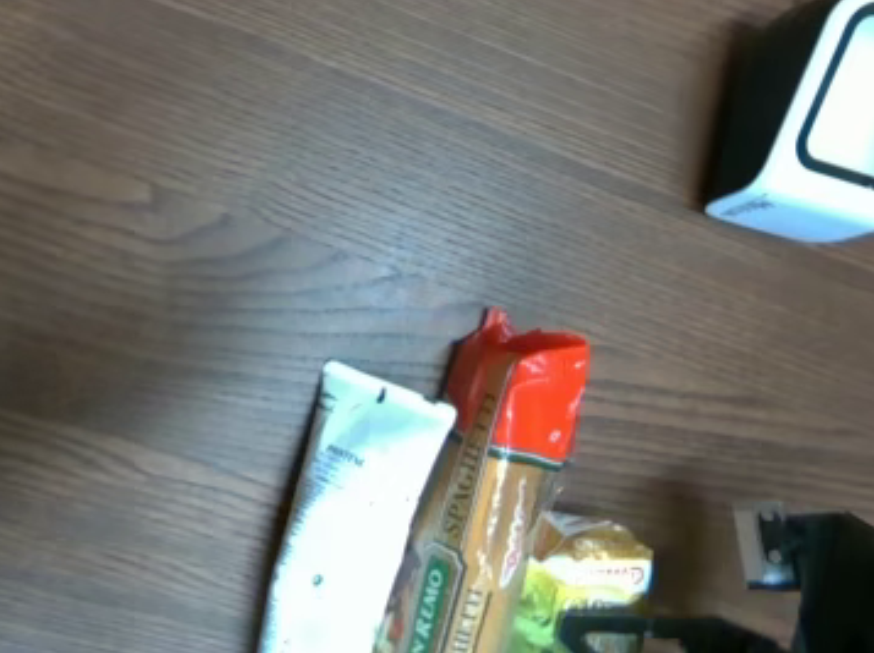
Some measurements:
**Question:** Measured only along the gripper's pointing direction, how far away from the fingertips is the tube near (378, 434)? A rough figure will do.
**Answer:** 9 in

